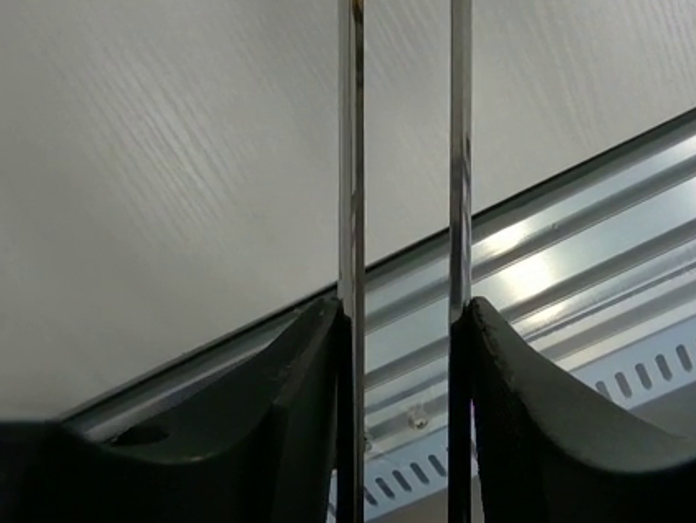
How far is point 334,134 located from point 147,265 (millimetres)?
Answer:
109 mm
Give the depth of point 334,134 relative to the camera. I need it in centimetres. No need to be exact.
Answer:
28 cm
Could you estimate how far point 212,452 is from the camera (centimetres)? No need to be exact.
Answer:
6 cm
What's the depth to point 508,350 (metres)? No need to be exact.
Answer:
0.11 m
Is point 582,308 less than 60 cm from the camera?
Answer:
yes
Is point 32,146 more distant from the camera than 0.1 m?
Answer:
yes
